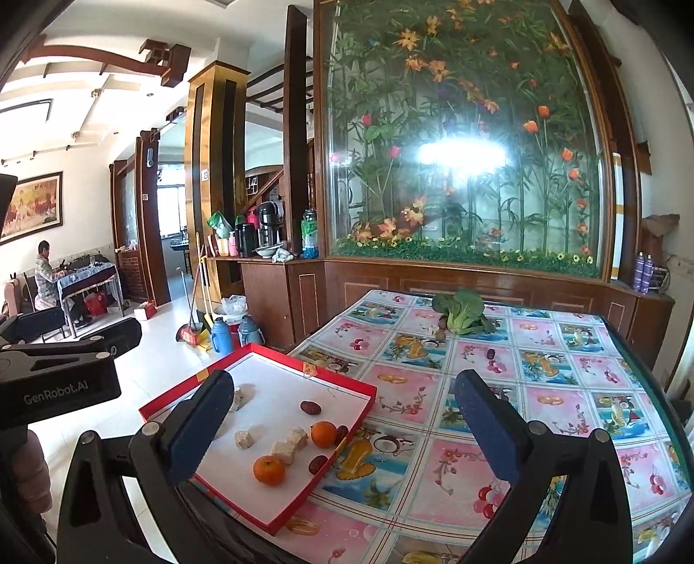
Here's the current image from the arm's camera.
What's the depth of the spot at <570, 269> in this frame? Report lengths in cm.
109.9 centimeters
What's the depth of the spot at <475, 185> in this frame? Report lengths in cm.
126.4 centimeters
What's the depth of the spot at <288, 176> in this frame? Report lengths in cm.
161.8 centimeters
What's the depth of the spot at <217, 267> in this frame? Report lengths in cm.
202.5 centimeters
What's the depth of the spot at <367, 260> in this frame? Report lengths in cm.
156.0 centimeters
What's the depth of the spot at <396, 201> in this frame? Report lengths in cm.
147.0 centimeters
